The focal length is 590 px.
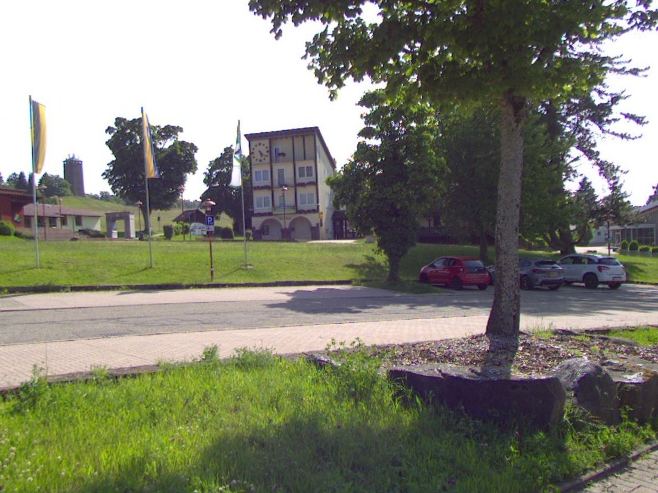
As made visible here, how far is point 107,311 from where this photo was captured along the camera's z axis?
1562cm

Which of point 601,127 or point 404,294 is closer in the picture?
point 404,294

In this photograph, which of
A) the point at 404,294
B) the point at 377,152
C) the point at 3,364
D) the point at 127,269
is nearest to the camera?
the point at 3,364

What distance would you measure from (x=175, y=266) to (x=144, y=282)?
11.5ft

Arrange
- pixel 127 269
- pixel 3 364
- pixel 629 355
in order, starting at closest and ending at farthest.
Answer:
1. pixel 629 355
2. pixel 3 364
3. pixel 127 269

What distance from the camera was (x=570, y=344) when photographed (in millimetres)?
6821

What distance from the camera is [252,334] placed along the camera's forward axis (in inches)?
453

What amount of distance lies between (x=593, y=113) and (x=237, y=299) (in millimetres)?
30416

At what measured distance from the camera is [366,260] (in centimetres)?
3326

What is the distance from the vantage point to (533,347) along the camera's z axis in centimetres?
657

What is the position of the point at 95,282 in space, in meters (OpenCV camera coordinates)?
(-9.21, 1.35, 22.52)

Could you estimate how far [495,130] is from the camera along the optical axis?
3571 cm

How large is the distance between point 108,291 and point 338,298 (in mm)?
8775

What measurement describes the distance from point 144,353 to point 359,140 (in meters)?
21.6

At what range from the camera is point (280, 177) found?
6828 centimetres

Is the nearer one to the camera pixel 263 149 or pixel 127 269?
pixel 127 269

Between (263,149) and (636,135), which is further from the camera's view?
(263,149)

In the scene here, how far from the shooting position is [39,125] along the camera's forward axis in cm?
2422

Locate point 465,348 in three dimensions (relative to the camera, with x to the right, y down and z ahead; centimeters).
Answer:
(143, 105, 649)

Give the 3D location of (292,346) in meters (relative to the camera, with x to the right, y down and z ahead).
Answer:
(-0.60, 1.57, 9.56)

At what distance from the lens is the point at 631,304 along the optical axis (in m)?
22.0

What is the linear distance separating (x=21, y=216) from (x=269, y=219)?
3276 cm

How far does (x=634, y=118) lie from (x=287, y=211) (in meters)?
34.8
